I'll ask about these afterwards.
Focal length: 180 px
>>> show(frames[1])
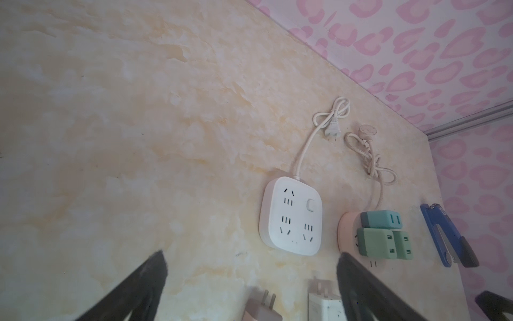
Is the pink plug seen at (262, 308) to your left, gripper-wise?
no
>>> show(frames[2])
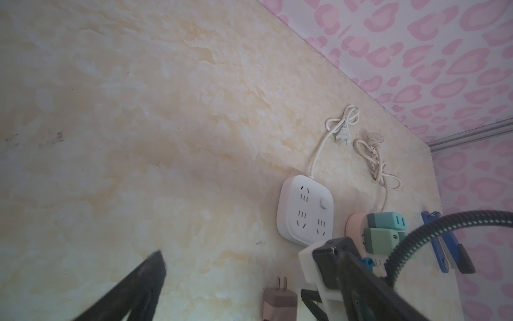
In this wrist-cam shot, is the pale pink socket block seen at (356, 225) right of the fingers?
yes
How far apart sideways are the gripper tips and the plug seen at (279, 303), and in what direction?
My estimate is 3.9 cm to the right.
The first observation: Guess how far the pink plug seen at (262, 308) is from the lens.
It's roughly 21.3 cm from the lens.
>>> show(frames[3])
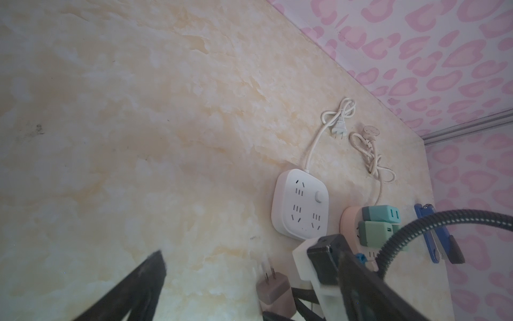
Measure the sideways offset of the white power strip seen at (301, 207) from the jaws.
That's 8.4 cm to the right.
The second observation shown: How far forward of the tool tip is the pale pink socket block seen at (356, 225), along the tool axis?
About 19.2 cm.
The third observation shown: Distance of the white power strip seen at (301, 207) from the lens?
Maybe 28.0 cm.
